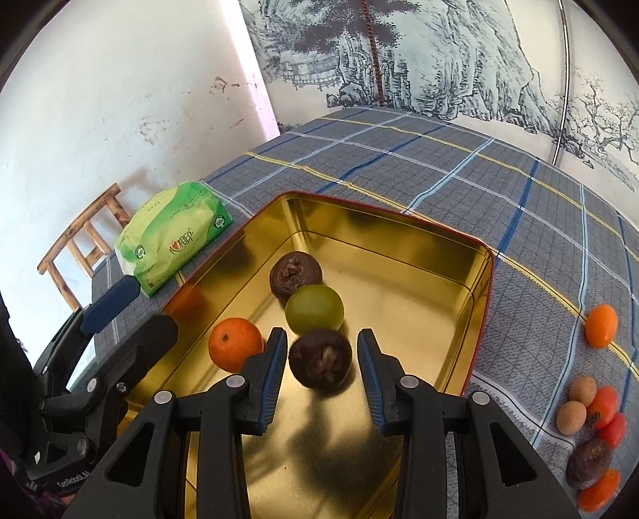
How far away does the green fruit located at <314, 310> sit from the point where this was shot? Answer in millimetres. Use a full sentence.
Along the camera's viewing axis, the green fruit located at <314, 310> is 145 mm out.
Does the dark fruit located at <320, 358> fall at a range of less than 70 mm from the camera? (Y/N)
N
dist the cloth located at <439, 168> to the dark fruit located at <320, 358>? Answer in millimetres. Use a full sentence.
Between the cloth located at <439, 168> and the dark fruit located at <320, 358>, the distance is 294 mm.
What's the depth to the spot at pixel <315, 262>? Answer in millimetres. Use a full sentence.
The spot at pixel <315, 262> lies at roughly 184 mm from the camera.
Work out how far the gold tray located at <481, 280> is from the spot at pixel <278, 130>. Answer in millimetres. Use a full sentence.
The Euclidean distance from the gold tray located at <481, 280> to the spot at pixel <278, 130> measures 1026 mm.
